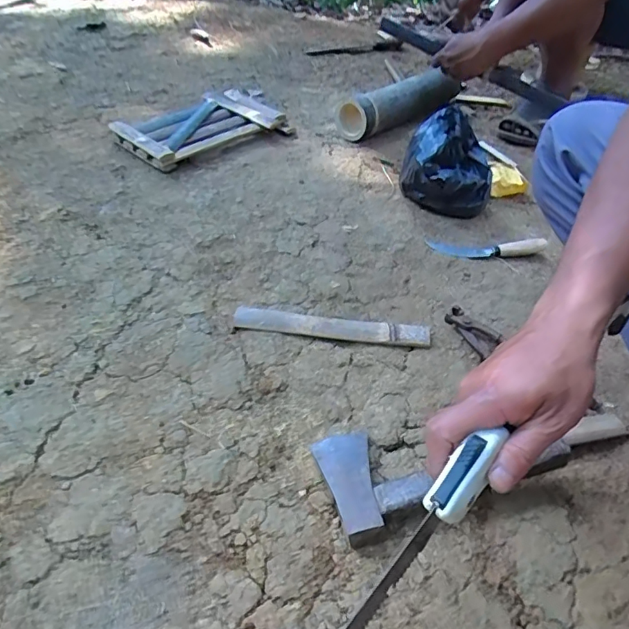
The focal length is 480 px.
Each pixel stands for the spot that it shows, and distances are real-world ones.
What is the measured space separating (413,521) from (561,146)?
0.425m

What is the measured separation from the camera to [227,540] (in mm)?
483

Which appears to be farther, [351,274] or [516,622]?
[351,274]

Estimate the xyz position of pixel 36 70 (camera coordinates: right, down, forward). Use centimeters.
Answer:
(-82.1, -72.0, 143.0)

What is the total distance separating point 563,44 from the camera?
111.8 cm

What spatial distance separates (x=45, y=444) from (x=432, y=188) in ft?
2.321

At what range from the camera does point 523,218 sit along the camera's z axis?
3.078ft

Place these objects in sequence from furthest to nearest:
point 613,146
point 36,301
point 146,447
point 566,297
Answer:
1. point 36,301
2. point 146,447
3. point 613,146
4. point 566,297

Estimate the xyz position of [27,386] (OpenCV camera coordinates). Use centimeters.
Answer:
(-35.9, 9.0, 60.5)

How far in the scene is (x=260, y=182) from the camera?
961 millimetres

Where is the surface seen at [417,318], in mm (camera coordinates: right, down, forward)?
(154, 5, 722)

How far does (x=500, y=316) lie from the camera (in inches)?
28.46

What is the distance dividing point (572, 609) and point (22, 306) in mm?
763

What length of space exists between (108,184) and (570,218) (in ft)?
2.650

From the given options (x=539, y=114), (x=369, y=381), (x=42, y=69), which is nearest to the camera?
(x=369, y=381)

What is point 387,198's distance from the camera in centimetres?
95.4

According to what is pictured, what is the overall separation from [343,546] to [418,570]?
2.95 inches

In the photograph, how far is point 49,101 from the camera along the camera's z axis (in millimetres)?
1233

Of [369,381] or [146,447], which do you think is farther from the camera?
[369,381]

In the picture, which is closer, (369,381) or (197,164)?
(369,381)

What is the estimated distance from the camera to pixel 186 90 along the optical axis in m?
1.318

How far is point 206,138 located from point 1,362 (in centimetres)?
64.2

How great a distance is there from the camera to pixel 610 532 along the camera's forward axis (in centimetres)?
50.5
